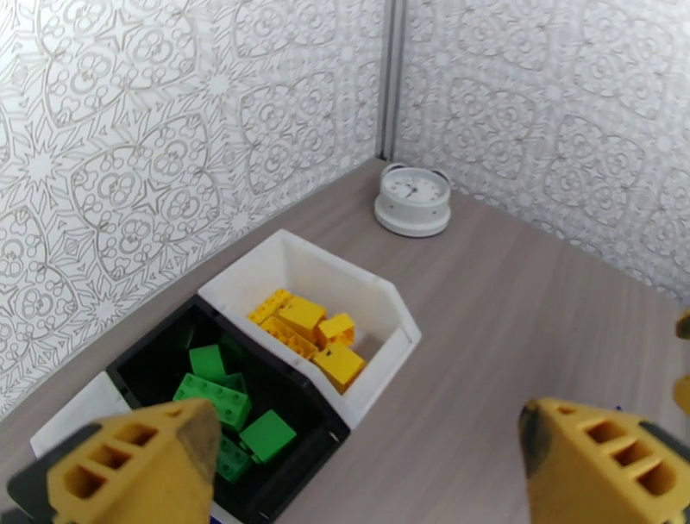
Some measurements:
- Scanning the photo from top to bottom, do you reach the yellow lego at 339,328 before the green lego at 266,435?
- yes
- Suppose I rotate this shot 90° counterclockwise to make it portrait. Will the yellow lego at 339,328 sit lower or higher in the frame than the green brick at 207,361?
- higher
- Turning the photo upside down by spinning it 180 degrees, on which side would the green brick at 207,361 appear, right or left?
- right
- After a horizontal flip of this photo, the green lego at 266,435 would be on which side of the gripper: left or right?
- right
